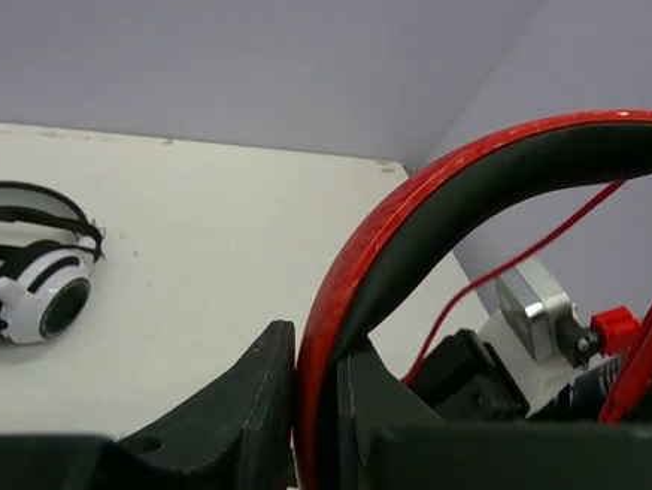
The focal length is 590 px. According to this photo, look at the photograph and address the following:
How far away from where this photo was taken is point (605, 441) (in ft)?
0.109

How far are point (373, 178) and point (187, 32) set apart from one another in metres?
0.418

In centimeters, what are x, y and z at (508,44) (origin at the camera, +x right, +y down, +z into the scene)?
(29.3, -32.3, 94.4)

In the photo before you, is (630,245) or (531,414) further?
(630,245)

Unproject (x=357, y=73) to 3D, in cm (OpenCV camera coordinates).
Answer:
(4.7, -25.3, 87.8)

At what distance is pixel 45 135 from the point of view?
74.3 centimetres

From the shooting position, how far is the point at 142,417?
566 mm

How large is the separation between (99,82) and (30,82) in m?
0.077

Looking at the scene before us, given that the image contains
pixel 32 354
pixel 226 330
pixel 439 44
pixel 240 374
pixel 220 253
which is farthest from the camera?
pixel 439 44

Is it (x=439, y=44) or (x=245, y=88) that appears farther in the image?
(x=439, y=44)

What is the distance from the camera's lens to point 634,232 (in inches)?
31.01

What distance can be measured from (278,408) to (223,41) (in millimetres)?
717

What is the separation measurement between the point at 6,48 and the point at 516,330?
0.633 meters

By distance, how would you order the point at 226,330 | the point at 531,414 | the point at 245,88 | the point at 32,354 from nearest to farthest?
1. the point at 531,414
2. the point at 32,354
3. the point at 226,330
4. the point at 245,88

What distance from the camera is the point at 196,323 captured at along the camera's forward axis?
0.664m

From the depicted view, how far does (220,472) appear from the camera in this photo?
6.0cm

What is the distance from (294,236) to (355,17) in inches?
12.18

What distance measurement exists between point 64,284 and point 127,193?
9.42 inches

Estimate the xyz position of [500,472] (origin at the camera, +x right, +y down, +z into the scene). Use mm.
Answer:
(10, 13, 32)

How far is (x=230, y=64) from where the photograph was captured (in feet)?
2.571

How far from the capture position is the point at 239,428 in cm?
8.2

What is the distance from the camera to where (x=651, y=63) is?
74.6cm

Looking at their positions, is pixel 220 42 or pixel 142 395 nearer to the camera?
pixel 142 395
